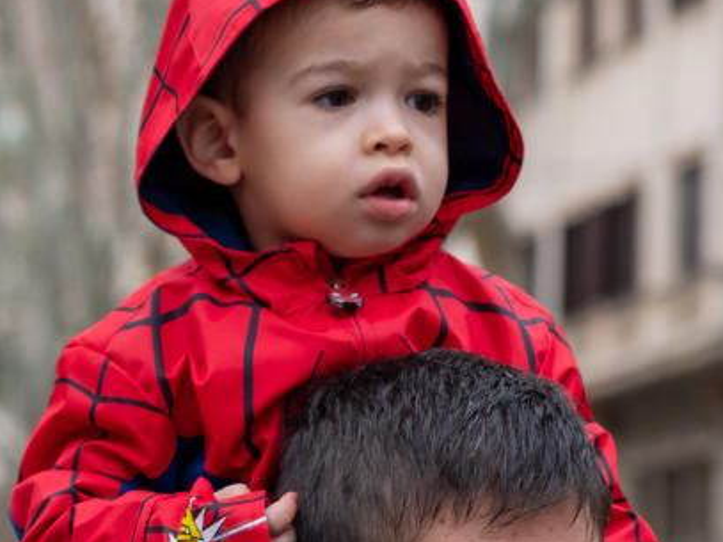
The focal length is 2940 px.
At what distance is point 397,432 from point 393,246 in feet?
1.04

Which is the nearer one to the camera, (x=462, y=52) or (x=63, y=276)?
(x=462, y=52)

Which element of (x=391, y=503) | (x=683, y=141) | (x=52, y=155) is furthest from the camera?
(x=683, y=141)

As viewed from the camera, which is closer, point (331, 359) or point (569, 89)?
point (331, 359)

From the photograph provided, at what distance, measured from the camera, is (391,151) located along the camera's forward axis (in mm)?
2969

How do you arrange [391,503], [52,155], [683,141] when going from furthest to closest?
1. [683,141]
2. [52,155]
3. [391,503]

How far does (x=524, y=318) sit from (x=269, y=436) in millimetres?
361

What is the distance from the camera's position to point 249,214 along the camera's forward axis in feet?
10.1

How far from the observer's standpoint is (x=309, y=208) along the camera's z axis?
2.97 meters

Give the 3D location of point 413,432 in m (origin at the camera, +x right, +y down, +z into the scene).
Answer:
(0.05, 0.15, 2.73)

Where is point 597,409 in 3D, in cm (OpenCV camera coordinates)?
(334, 196, 4157)

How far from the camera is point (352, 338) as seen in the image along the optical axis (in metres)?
2.92

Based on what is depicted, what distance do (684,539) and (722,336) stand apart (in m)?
4.37

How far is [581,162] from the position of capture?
40252 millimetres

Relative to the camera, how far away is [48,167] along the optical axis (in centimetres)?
2212

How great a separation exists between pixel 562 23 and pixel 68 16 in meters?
20.8

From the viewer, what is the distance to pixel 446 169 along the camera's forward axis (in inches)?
121

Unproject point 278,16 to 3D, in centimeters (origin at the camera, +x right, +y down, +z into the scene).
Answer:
(-8, -26, 299)

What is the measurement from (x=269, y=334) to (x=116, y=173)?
1909cm

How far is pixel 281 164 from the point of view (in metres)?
2.99

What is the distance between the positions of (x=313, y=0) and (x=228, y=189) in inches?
9.7

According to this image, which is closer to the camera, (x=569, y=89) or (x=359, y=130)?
(x=359, y=130)

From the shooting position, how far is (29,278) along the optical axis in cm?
2388
